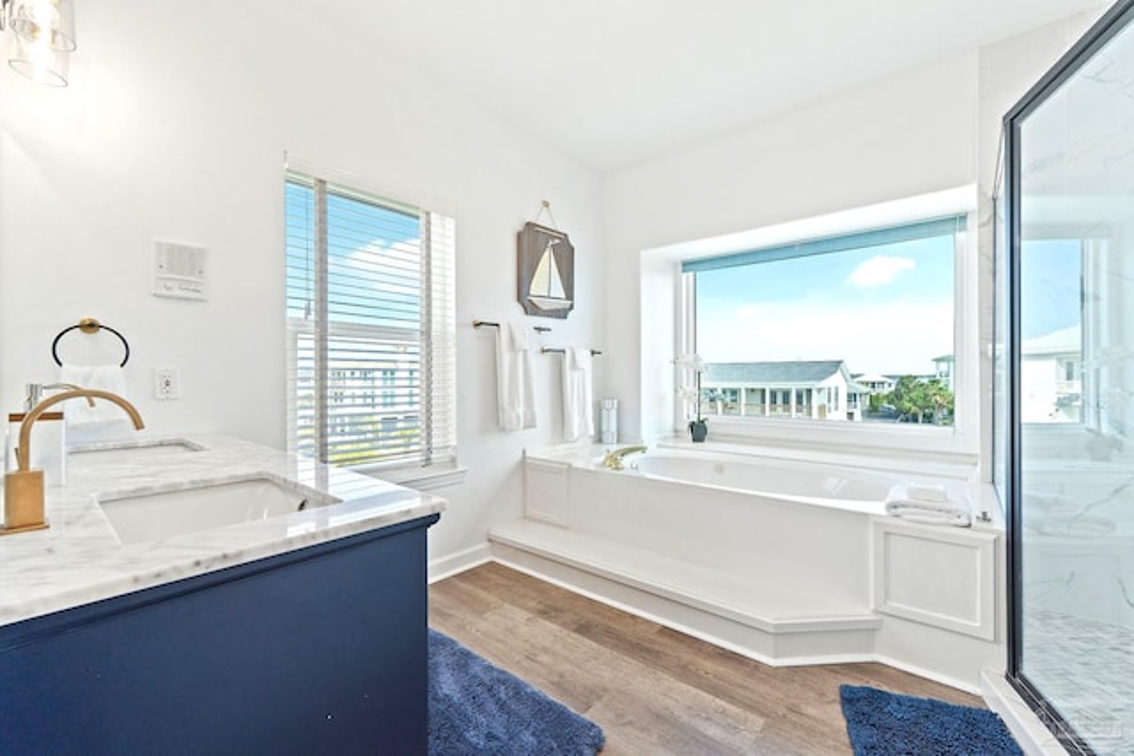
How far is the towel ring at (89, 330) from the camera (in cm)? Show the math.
Edge pixels: (50, 345), (130, 346)
Actual size: about 25.3 cm
Size in pixels = sqrt((130 - 50)^2 + (346 - 345)^2) = 80 px
Focal length: about 500 px
Depth = focal length * actual size / size in pixels = 500 * 25.3 / 80 = 158.1 cm
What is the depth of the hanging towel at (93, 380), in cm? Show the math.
Edge pixels: (60, 379), (126, 379)
Actual size: about 20.3 cm
Size in pixels = 126 - 60 = 66 px
Depth = focal length * actual size / size in pixels = 500 * 20.3 / 66 = 153.8 cm
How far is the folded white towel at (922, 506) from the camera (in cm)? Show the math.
Edge pixels: (884, 502), (971, 512)
Actual size: about 32.2 cm
Size in pixels = sqrt((971 - 884)^2 + (512 - 502)^2) = 88 px
Depth = focal length * actual size / size in pixels = 500 * 32.2 / 88 = 183.0 cm
